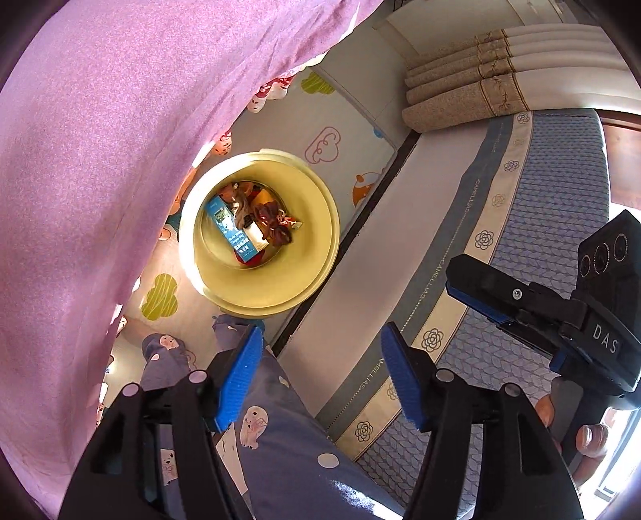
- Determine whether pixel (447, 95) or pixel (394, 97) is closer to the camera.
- pixel (447, 95)
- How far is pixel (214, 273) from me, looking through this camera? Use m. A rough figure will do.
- approx. 0.50 m
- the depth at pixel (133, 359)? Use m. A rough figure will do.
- approx. 0.55 m
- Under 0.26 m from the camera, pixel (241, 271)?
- no
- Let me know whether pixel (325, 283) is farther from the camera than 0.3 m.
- yes
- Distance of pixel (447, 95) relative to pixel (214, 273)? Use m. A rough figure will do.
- approx. 0.78 m
